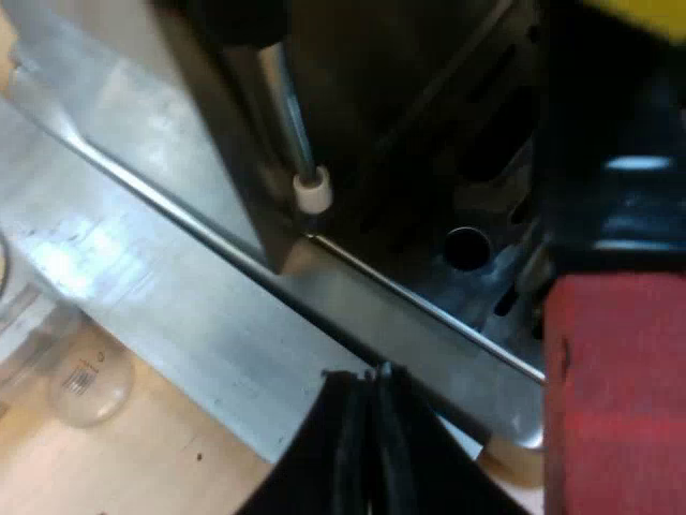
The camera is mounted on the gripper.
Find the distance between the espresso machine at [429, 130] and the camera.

28.0 centimetres

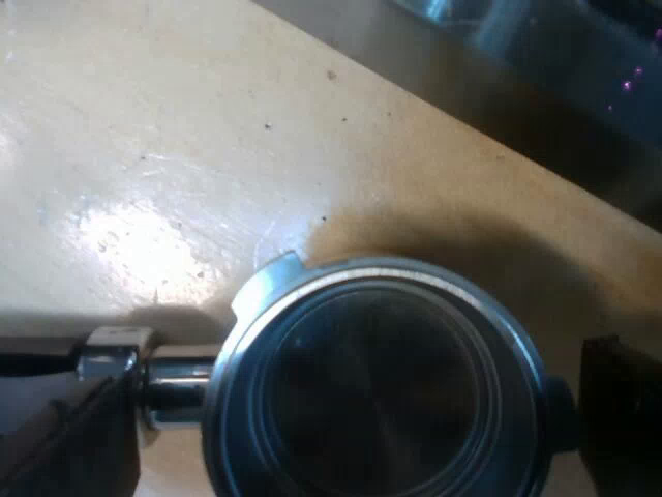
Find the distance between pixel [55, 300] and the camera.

15.2 centimetres

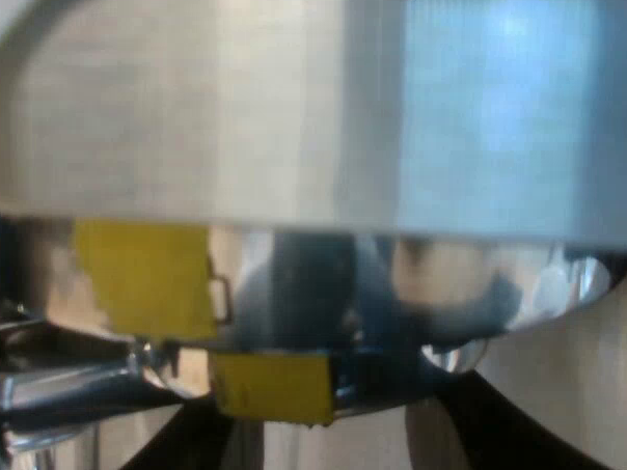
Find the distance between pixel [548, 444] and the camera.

7.2 centimetres

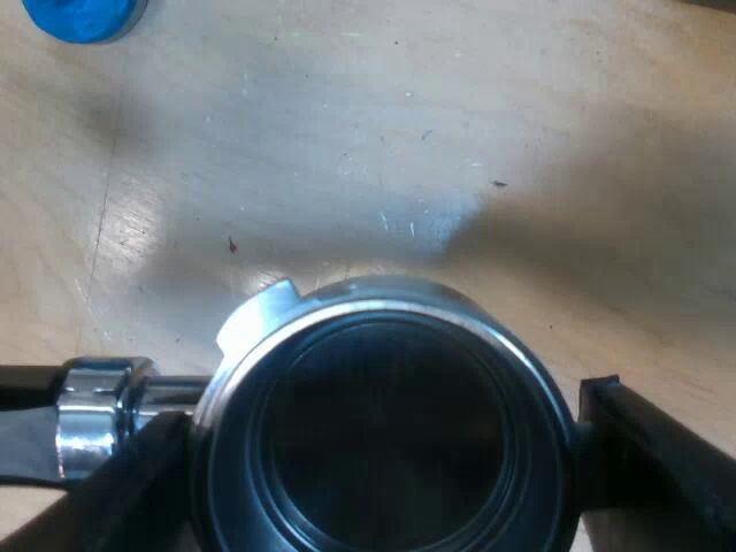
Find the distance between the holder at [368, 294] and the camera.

10.6 centimetres

